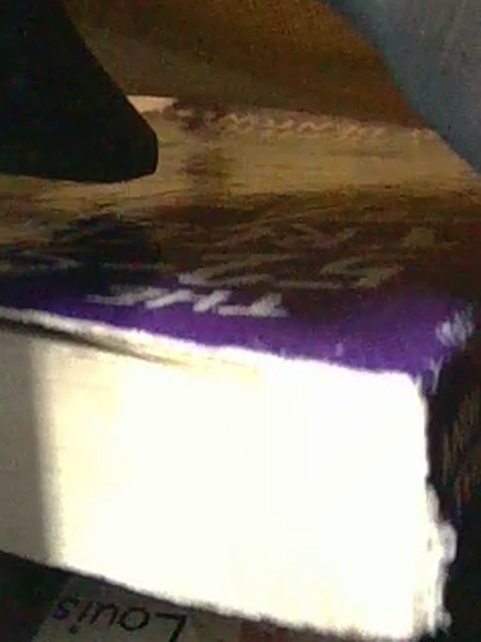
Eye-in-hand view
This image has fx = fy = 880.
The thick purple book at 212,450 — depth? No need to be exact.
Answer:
7 cm
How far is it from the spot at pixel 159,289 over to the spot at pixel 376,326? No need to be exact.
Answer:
2 cm
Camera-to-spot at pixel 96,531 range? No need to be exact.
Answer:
7 cm
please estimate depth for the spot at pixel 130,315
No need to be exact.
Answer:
7 cm
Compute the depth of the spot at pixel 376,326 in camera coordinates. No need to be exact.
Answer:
7 cm
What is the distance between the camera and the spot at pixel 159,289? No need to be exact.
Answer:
8 cm
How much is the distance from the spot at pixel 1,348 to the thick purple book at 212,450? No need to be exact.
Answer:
2 cm
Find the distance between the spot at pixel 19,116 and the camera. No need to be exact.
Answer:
11 cm
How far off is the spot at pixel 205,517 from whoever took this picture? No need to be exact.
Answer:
7 cm
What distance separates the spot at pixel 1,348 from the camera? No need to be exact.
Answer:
7 cm
